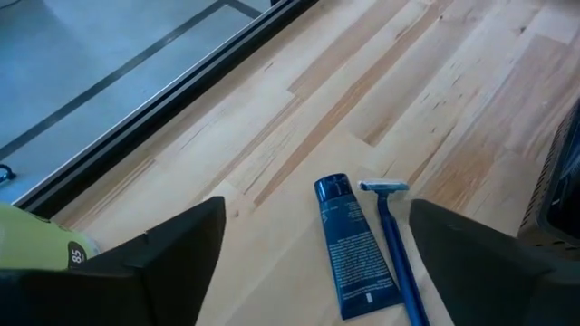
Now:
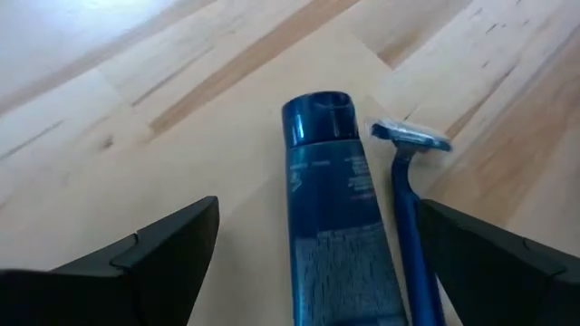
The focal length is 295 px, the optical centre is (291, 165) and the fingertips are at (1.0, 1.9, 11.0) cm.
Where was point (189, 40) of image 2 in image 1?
[264, 155]
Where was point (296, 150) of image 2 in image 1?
[323, 203]
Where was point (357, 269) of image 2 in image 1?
[360, 255]
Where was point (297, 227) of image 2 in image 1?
[329, 239]
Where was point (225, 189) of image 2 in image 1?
[293, 228]
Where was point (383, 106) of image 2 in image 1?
[371, 169]
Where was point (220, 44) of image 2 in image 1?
[279, 154]
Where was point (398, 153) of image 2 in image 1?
[379, 196]
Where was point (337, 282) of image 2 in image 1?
[351, 262]
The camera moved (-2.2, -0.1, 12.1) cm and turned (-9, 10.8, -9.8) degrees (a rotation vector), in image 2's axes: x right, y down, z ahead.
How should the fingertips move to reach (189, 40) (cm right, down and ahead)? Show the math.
Same point in image 1: (264, 155)
Lens distortion: small
Without the rotation = (264, 155) rotated by (9, -10.8, 9.8) degrees = (212, 97)
Disparity in y = 97 − 40 = 57 px
Pixels from centre = 97 − 165 = -68 px
Depth = (focal length × move down − pixels from centre × move ahead) / disparity = (295 × (-0.1) − (-68) × 12.1) / 57 = (-29.5 − (-822.8)) / 57 = 793.3 / 57 = 13.9 cm
Right of the camera = (x − centre x) × depth / focal length = (189 − 291) × 13.9 / 295 = -4.8 cm
Down from the camera = (y − centre y) × depth / focal length = (40 − 165) × 13.9 / 295 = -5.9 cm
Offset = (right, down, depth) − fingertips = (-4.8, -5.9, 13.9) − (1.0, 1.9, 11.0) = (-5.8, -7.8, 2.9) cm
Between the fingers? no
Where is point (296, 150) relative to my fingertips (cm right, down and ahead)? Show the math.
Same point in image 1: (323, 203)
Lens distortion: small
Without the rotation = (323, 203) rotated by (9, -10.8, 9.8) degrees = (264, 157)
Disparity in x = 264 − 296 = -32 px
Pixels from centre = 264 − 291 = -27 px
Depth = (focal length × move right − pixels from centre × move ahead) / disparity = (295 × (-2.2) − (-27) × 12.1) / (-32) = (-649 − (-326.7)) / (-32) = -322.3 / (-32) = 10.1 cm
Right of the camera = (x − centre x) × depth / focal length = (296 − 291) × 10.1 / 295 = 0.2 cm
Down from the camera = (y − centre y) × depth / focal length = (150 − 165) × 10.1 / 295 = -0.5 cm
Offset = (right, down, depth) − fingertips = (0.2, -0.5, 10.1) − (1.0, 1.9, 11.0) = (-0.8, -2.4, -0.9) cm
Between the fingers? no
